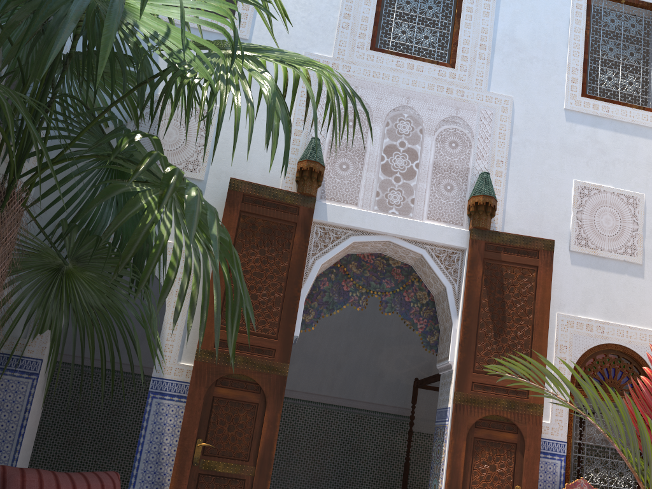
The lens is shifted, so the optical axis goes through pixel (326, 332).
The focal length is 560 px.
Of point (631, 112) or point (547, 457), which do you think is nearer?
point (547, 457)

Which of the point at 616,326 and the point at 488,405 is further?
the point at 616,326

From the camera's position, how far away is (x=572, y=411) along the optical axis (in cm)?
373

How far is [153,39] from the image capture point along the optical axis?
213 cm

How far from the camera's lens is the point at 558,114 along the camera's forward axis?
4.15 m

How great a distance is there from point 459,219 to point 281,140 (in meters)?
1.35

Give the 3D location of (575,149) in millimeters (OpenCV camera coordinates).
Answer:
(1844, -1352, 4114)

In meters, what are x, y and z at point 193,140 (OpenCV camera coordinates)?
(-0.89, -1.29, 3.74)

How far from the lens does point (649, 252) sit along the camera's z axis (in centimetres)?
403

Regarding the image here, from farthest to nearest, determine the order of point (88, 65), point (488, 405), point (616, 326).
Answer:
point (616, 326), point (488, 405), point (88, 65)

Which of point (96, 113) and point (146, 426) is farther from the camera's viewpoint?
point (96, 113)

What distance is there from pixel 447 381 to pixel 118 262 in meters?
2.20

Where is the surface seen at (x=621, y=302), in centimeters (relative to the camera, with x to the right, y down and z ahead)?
(208, -21, 393)

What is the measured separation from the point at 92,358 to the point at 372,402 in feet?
11.7

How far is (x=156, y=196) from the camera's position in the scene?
261cm

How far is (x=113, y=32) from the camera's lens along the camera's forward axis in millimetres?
1518

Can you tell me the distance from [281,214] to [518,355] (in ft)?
5.92

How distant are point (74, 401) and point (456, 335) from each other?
168 inches

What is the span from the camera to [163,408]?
3401 millimetres

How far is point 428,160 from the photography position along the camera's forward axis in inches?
155

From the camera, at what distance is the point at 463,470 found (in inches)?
137

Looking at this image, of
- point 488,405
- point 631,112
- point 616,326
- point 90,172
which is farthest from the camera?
point 631,112

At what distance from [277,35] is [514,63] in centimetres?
178
